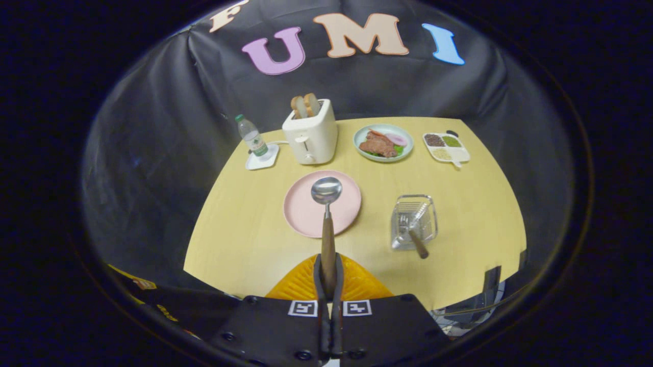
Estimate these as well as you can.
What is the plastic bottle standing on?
The bottle is standing on a small white coaster or mat.
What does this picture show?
A fisheye view of a gripper holding a spoon over a light wooden table set with a toaster, plates of food, a bottle and a glass container, with large letters on a dark backdrop.
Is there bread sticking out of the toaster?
Yes, there is.
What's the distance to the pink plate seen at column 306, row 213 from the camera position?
17.2 in.
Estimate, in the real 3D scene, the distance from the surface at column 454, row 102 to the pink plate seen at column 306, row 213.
35.3 in.
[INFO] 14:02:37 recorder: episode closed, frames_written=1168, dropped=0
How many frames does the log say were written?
1168 frames
